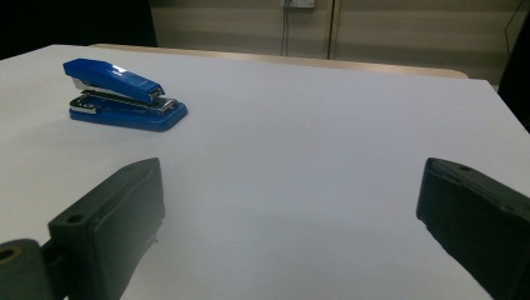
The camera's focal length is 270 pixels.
Okay, and how long is the blue stapler located at (120, 101), in centimetres?
12 cm
Check whether the blue stapler located at (120, 101) measures more than 3 cm from side to side. Write 1 for yes and 0 for no.
1
